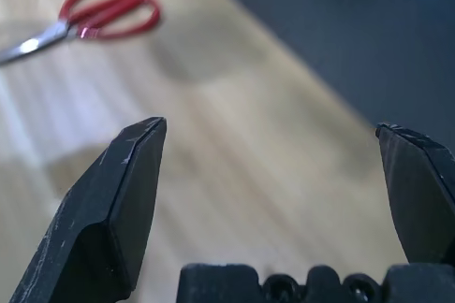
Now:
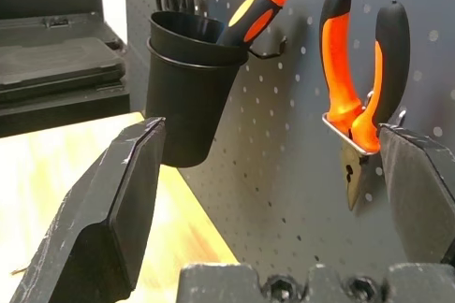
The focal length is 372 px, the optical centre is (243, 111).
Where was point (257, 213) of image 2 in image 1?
out of view
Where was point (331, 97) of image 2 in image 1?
out of view
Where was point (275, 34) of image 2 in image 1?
out of view
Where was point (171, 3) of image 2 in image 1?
out of view
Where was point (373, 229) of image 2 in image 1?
out of view
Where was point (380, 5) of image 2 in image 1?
out of view
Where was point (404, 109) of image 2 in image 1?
out of view
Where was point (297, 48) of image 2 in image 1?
out of view
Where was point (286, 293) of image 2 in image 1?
on the gripper
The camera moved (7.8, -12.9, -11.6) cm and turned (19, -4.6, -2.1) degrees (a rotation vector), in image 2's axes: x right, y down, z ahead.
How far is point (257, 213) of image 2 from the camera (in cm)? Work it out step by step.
Match in image 1: out of view, so can't triangulate
Estimated depth ≈ 41.1 cm
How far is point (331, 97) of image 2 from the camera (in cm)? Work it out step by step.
Match in image 1: out of view, so can't triangulate
Estimated depth ≈ 22.9 cm
